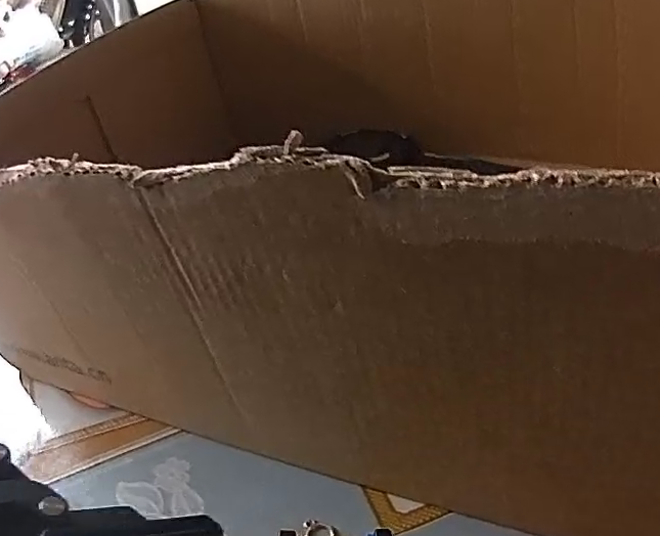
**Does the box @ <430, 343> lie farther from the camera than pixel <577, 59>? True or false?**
false

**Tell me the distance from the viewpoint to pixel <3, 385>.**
It's 11.3 inches away.

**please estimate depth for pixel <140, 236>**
6.2 inches from the camera.

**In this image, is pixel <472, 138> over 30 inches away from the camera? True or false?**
false

